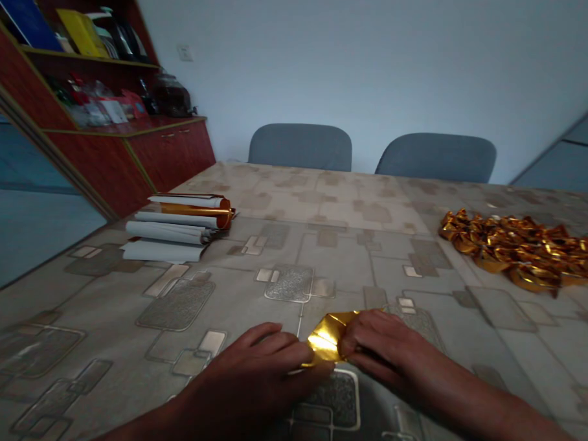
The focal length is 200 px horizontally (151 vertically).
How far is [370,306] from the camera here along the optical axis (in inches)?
10.96

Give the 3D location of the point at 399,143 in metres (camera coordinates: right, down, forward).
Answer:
(0.373, -0.360, 0.698)

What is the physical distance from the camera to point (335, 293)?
0.962ft

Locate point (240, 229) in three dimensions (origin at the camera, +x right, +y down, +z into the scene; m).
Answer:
(-0.108, 0.024, 0.419)

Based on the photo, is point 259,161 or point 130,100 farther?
point 130,100

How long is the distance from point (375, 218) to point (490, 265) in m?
0.226

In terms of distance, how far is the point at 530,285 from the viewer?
12.05 inches

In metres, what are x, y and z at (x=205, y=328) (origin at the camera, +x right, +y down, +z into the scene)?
(-0.106, 0.172, 0.252)

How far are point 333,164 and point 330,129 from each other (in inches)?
6.72

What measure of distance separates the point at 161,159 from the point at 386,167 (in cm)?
121.3

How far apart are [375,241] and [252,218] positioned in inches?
10.60

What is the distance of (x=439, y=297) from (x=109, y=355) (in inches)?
16.55

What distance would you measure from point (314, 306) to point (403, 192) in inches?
20.35

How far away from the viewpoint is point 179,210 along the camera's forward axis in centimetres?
43.2

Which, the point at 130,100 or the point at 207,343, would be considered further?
the point at 130,100

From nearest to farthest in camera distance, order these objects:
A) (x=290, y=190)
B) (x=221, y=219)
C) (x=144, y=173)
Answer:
(x=221, y=219)
(x=290, y=190)
(x=144, y=173)

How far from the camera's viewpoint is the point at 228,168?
724mm

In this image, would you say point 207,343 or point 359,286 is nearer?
point 207,343

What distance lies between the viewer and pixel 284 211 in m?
0.488

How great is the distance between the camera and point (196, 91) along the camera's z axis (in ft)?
5.620

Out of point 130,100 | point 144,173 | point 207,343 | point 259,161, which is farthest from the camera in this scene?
point 130,100

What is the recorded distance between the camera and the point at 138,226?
0.341m

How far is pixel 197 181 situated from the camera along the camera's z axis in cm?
61.7
